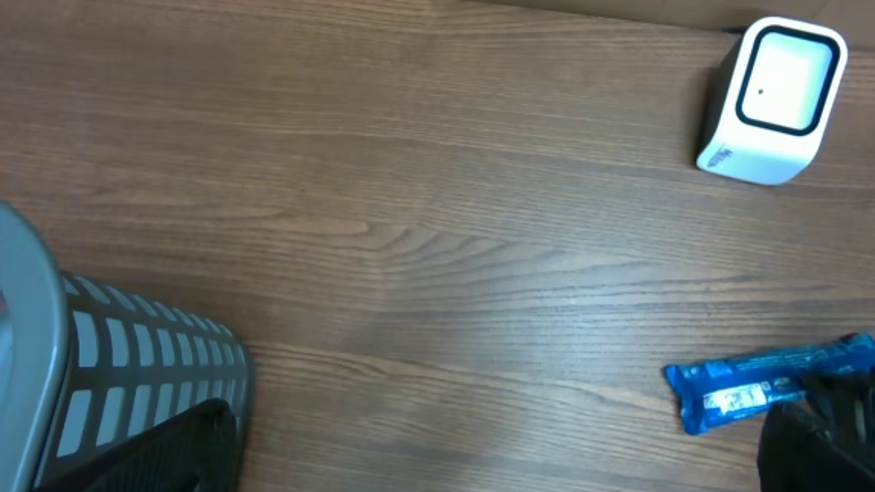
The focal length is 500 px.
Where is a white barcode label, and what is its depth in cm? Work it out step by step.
Location: (738, 398)
Edge pixels: (704, 405), (764, 392)
Size in pixels = sqrt((764 - 704)^2 + (405 - 392)^2) = 61 px
Real size ≈ 5.2 cm
Distance = focal length * real size / size in pixels = 500 * 5.2 / 61 = 42.6 cm
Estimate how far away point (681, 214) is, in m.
0.476
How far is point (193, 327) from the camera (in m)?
0.339
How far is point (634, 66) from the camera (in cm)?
50.6
